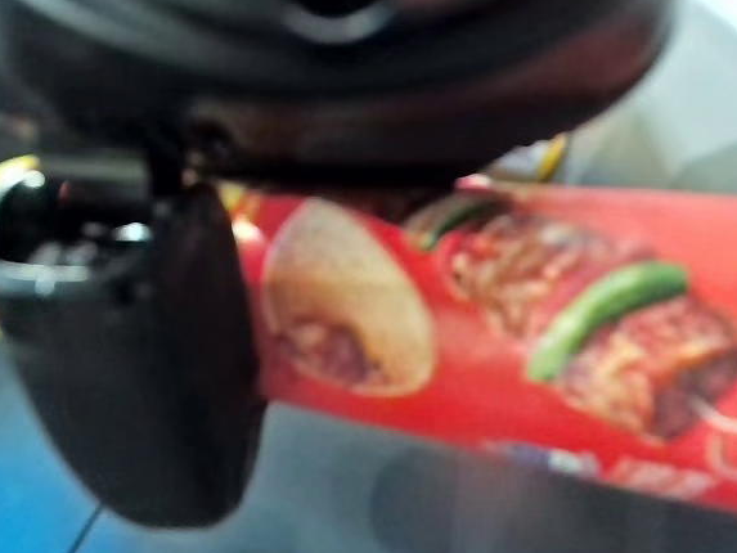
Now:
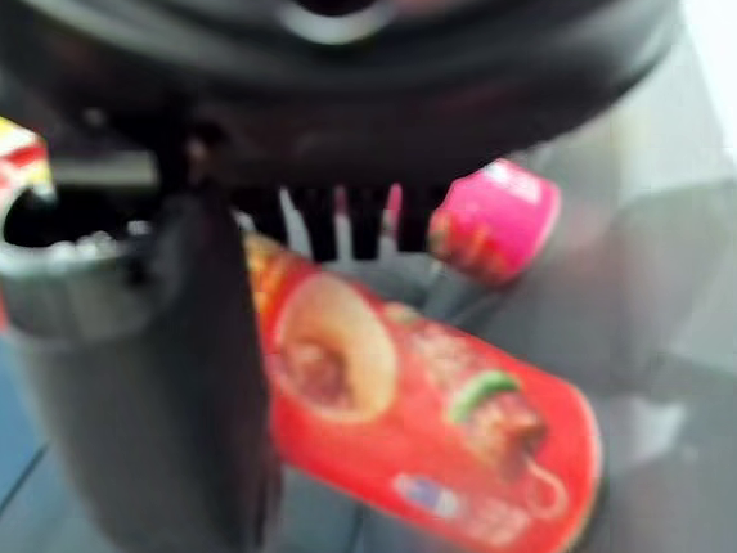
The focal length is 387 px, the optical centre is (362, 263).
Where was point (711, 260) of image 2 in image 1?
out of view
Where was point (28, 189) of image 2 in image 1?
on the gripper
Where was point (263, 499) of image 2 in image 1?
on the gripper
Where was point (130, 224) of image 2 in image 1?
on the gripper
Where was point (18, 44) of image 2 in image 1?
on the gripper
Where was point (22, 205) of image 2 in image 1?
on the gripper
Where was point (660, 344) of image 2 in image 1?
out of view
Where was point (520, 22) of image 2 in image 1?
on the gripper
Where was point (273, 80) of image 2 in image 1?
on the gripper
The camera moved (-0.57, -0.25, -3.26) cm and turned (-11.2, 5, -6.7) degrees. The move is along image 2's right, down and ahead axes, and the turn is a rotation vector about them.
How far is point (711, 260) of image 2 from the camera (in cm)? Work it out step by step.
In image 1: out of view, so can't triangulate
Estimated depth ≈ 12.2 cm
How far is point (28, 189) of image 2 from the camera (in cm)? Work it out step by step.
In image 1: it moves with the camera, so can't triangulate
Estimated depth ≈ 5.9 cm
